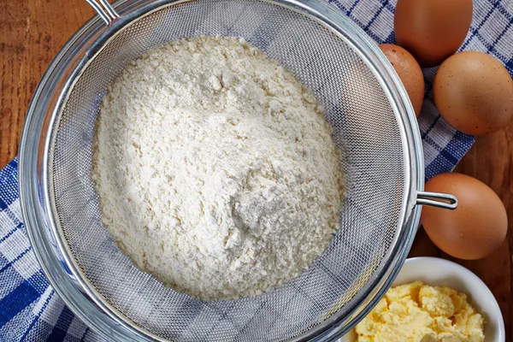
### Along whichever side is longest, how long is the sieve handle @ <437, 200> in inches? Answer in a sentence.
The actual length of the sieve handle @ <437, 200> is close to 0.8 inches.

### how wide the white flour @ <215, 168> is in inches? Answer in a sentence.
From the image, the width of the white flour @ <215, 168> is estimated at 5.0 inches.

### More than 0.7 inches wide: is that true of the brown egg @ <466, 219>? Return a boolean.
True

